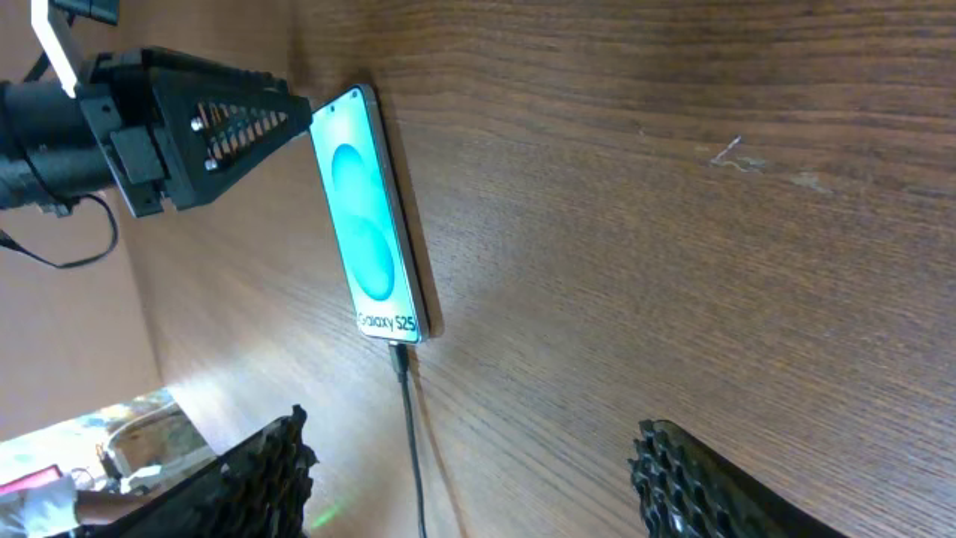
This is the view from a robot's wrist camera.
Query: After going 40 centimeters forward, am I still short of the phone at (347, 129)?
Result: no
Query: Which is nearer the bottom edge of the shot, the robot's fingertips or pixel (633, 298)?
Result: the robot's fingertips
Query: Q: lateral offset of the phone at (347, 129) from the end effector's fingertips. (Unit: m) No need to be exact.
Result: 0.07 meters to the left
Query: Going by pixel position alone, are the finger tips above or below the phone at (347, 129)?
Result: below
